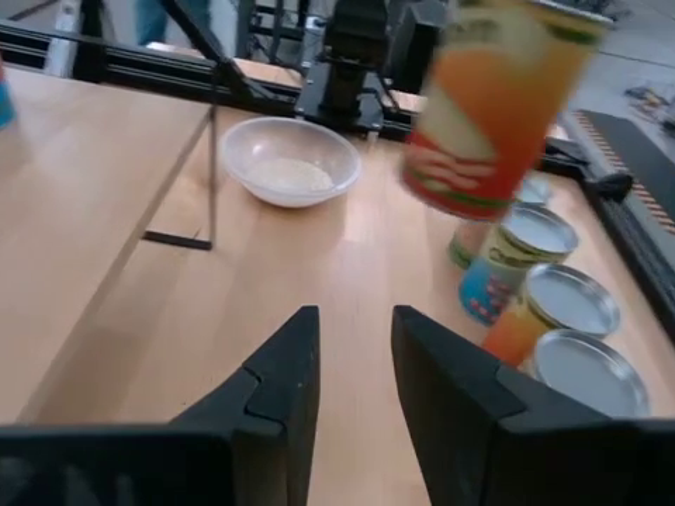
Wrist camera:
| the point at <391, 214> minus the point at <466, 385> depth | 47 cm |
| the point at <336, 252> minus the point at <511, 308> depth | 12 cm |
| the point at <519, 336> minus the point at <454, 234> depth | -17 cm |
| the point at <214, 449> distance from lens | 3 cm |
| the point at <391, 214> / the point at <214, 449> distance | 51 cm |
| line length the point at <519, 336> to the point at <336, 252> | 20 cm |
